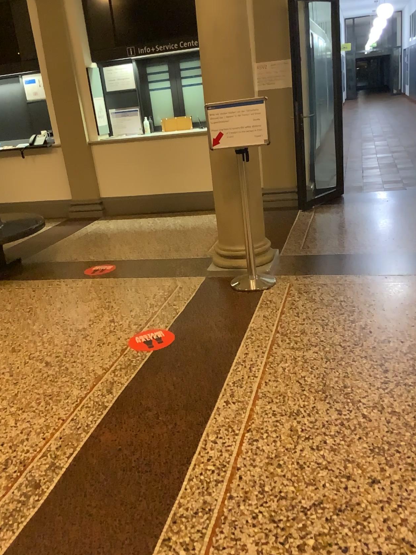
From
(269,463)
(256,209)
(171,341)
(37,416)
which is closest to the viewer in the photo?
(269,463)

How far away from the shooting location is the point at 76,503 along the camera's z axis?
6.78ft

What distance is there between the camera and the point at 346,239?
192 inches

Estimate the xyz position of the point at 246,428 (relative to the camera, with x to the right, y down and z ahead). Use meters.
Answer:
(0.17, 0.68, 2.40)

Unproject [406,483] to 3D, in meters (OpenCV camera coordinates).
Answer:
(0.73, 0.76, 1.97)

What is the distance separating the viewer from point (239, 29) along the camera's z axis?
151 inches

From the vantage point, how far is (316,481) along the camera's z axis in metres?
2.04

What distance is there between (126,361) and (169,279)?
139cm

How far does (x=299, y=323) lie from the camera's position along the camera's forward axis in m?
3.36

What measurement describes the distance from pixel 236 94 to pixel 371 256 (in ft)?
5.62

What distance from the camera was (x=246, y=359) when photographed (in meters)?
3.01

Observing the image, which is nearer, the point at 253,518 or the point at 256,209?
the point at 253,518

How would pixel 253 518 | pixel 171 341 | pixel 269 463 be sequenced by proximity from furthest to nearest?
pixel 171 341, pixel 269 463, pixel 253 518

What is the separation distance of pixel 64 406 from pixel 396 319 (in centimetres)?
201

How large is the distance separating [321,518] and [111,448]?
97 cm

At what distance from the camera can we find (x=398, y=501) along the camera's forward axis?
1897 mm

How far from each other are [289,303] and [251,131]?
4.03ft

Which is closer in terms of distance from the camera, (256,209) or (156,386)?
(156,386)

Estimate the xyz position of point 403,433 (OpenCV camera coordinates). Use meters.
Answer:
(0.82, 0.66, 2.24)

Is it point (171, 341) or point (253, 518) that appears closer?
point (253, 518)

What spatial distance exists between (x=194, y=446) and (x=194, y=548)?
0.55 meters

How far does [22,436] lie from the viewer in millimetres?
2522

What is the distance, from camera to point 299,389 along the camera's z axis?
2.66 m
